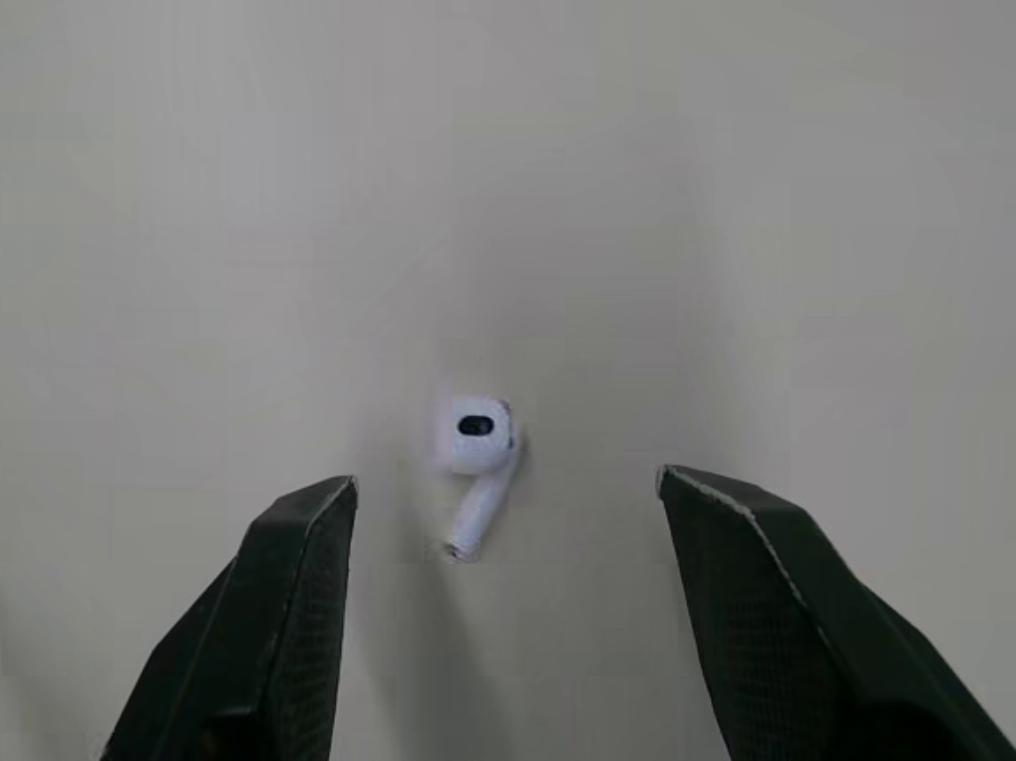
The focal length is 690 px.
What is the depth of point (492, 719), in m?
0.135
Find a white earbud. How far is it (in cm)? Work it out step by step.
Pixel: (478, 439)
Endpoints: (479, 397), (479, 545)
Apparent size = 545 - 397 = 148 px
Actual size ≈ 2.8 cm
Depth = focal length × actual size / apparent size = 690 × 2.8 / 148 = 13.1 cm
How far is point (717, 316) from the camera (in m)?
0.130
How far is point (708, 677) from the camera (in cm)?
8.6
